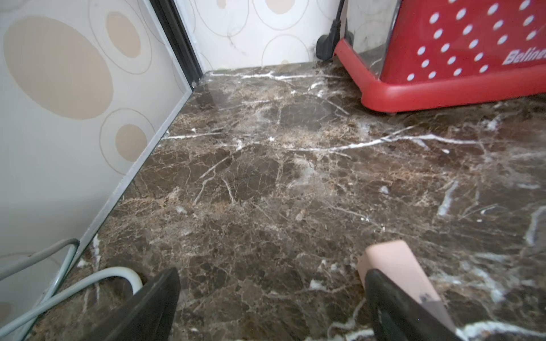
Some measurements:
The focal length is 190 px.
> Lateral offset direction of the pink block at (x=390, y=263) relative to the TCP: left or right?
Right.
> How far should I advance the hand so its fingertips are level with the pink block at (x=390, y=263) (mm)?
15 mm.
